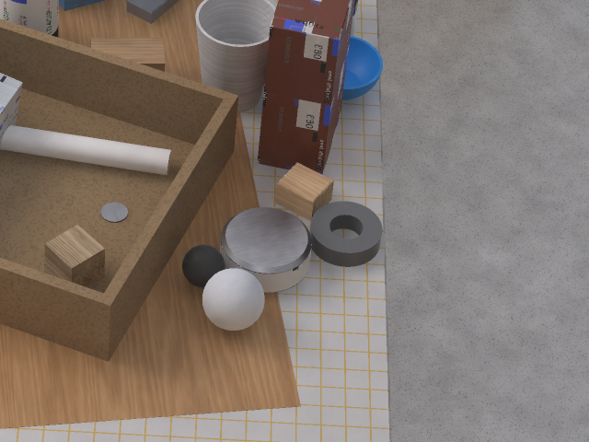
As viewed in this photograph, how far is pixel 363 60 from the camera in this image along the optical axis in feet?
7.767

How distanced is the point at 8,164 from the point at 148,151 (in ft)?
0.448

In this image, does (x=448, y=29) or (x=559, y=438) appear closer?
(x=559, y=438)

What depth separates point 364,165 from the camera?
7.491 feet

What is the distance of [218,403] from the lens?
2.057m

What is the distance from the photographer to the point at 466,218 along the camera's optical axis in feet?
11.708

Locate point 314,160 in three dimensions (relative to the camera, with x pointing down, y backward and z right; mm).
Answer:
(-59, -2253, 19)

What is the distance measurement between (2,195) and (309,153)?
29.9 centimetres

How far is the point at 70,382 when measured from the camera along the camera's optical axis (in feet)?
6.759

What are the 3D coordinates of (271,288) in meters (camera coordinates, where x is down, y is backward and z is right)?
(0.063, -2.145, -0.021)

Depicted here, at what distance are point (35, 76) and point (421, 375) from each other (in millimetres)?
1188

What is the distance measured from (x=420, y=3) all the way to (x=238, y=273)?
1.891m

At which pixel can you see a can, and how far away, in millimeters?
[268,247], 2146 millimeters

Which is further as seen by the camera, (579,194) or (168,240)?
(579,194)

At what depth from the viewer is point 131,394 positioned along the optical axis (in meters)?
2.056

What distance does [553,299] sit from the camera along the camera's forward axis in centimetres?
346.4

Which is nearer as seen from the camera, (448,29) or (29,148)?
(29,148)

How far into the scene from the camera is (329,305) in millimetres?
2150
